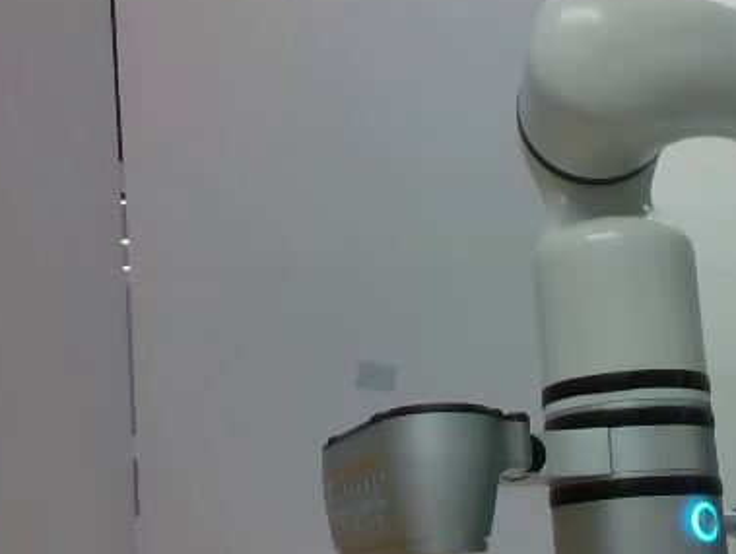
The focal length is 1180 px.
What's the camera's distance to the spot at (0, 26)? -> 78.3 centimeters
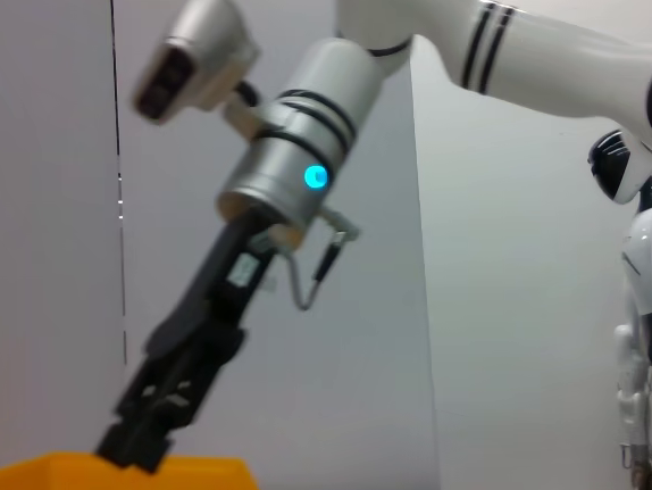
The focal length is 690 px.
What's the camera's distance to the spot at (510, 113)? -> 252.8 centimeters
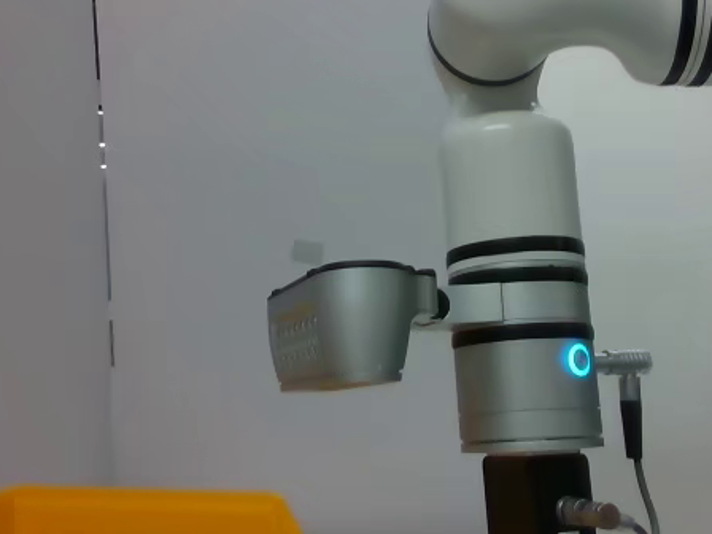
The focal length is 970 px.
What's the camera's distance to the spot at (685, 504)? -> 240.4 centimeters
